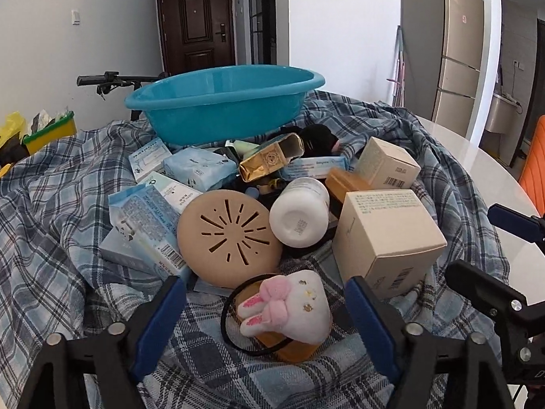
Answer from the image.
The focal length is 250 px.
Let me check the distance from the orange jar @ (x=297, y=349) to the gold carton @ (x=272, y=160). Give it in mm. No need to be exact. 143
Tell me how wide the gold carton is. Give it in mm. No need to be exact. 23
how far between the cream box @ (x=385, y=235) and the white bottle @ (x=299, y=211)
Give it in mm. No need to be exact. 55
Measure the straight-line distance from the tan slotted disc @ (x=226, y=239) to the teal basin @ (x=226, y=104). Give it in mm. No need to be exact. 180
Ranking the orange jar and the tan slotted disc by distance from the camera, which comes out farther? tan slotted disc
